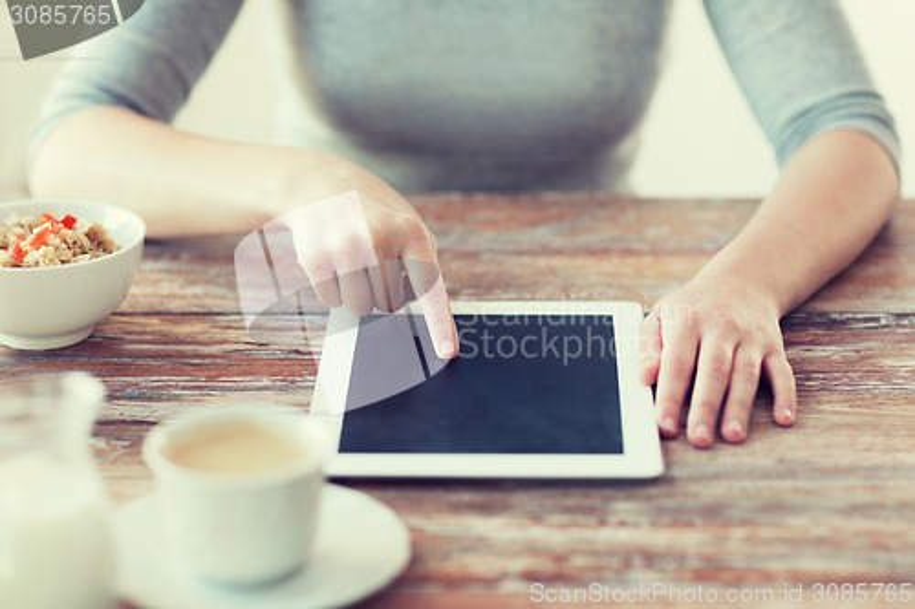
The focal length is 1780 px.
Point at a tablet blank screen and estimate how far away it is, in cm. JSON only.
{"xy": [495, 388], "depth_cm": 122.1}
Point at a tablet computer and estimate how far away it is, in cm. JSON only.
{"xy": [491, 394], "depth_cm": 121.4}
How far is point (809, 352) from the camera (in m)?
1.299
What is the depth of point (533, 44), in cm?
172.9
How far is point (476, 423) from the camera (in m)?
1.176
